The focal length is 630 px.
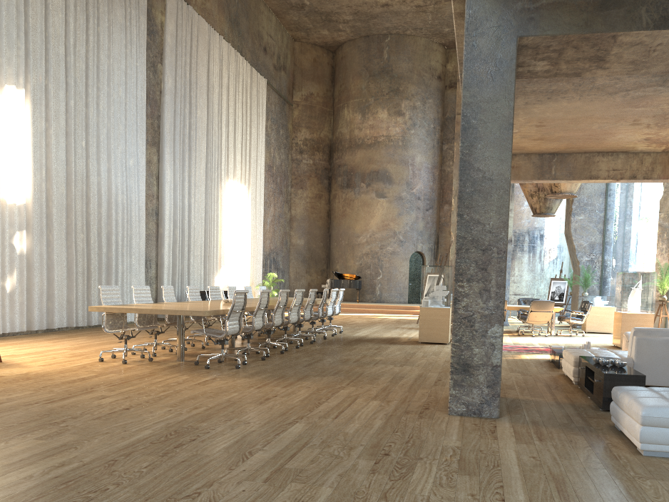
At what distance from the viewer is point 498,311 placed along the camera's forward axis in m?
5.42

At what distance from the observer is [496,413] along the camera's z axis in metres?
5.37

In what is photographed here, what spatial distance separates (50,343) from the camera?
10489 millimetres

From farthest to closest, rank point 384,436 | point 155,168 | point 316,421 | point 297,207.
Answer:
point 297,207 > point 155,168 > point 316,421 > point 384,436

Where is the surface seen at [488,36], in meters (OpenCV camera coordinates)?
(1.31, -1.81, 5.58)

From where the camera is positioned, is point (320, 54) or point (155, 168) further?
point (320, 54)

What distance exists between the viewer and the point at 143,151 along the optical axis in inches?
627

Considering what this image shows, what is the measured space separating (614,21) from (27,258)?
10.5m

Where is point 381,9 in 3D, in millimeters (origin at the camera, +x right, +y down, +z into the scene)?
(1817, -9094, 25207)

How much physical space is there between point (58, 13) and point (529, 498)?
1298cm

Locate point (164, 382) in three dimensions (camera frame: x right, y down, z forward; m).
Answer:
(-1.88, 1.45, 6.82)

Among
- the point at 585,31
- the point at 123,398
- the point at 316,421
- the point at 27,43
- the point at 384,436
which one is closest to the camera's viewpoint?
the point at 384,436

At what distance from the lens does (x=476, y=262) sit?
5.49m

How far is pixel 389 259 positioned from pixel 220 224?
9.03 metres

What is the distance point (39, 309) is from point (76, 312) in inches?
45.0

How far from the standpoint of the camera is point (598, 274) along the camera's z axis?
18464mm

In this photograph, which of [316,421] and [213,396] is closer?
[316,421]

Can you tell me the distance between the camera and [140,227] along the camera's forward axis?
1563 centimetres

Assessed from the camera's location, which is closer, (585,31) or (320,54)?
(585,31)

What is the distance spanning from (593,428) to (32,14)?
1192 cm

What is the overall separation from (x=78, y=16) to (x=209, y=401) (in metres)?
10.6

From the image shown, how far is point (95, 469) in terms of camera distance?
143 inches

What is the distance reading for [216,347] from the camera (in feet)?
34.5
